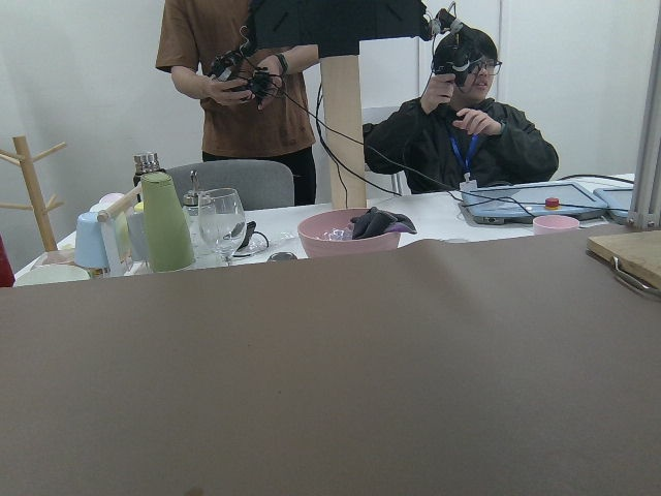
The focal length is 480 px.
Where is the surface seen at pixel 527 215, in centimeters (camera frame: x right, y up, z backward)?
(44.0, 7.9, -107.7)

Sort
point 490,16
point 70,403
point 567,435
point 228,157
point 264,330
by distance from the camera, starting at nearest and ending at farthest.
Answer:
point 567,435, point 70,403, point 264,330, point 228,157, point 490,16

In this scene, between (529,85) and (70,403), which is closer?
(70,403)

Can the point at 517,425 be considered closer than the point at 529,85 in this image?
Yes

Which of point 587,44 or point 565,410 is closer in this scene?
point 565,410

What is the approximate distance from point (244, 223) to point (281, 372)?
37.7 cm

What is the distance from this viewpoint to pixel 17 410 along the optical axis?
434 mm

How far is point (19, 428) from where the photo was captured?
41.1 centimetres

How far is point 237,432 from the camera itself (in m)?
0.39

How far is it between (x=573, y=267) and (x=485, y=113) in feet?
3.47

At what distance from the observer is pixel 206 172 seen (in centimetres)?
142.3

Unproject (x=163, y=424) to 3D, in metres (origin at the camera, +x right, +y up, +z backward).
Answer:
(-0.140, -0.145, -0.402)

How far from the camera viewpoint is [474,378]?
0.43m

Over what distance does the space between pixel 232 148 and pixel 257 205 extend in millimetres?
297

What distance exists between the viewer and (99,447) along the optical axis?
0.38 m

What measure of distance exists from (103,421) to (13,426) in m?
0.08

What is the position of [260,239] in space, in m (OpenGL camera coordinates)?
(-0.164, 0.027, -1.121)

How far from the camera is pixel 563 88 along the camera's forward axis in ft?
8.59

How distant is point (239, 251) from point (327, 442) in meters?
0.75

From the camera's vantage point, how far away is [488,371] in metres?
0.43

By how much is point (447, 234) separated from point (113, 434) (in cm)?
83.9

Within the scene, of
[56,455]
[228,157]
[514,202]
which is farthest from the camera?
[228,157]

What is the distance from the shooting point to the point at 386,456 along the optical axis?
35.0 centimetres
